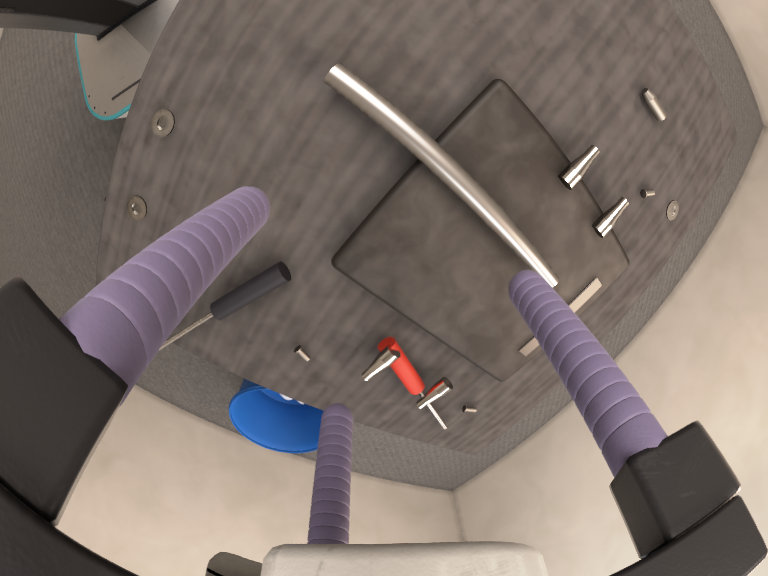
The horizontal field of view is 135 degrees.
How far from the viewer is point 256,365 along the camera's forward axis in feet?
1.688

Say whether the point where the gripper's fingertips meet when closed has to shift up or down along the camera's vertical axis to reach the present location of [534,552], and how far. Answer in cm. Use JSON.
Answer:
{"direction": "down", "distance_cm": 3.2}

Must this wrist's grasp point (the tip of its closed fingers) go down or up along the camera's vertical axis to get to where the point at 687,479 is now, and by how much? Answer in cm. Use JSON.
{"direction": "down", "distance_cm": 3.1}

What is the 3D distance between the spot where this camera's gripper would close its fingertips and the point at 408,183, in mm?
261

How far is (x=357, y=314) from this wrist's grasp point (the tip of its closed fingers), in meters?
0.337

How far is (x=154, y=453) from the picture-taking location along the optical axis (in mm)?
1332

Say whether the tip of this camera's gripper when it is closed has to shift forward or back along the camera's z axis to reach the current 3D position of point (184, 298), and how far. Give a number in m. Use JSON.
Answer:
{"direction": "back", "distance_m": 0.086}

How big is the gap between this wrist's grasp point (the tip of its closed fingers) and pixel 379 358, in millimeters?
345

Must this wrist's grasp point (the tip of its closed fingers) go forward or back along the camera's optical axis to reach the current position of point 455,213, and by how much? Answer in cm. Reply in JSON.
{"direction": "forward", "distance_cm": 24.4}

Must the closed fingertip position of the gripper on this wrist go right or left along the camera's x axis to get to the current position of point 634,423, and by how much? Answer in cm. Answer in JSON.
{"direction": "right", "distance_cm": 6.4}

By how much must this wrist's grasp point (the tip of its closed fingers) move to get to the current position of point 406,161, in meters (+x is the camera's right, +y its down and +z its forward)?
(0.032, -0.162, 0.230)

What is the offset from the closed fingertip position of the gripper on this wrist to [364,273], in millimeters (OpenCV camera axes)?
(-20, -29, 277)

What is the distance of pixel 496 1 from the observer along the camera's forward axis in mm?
269

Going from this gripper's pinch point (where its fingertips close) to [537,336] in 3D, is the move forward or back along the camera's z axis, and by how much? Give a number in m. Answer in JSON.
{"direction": "back", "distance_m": 0.037}

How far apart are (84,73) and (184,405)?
1.809 meters

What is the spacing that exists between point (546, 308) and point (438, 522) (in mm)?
2634

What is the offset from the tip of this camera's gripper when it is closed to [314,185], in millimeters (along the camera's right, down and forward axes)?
(-80, -135, 238)

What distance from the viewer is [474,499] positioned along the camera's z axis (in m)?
2.108

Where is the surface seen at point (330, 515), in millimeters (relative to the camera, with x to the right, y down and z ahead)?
(-21, 91, 107)

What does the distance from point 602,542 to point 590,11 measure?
2.182 m
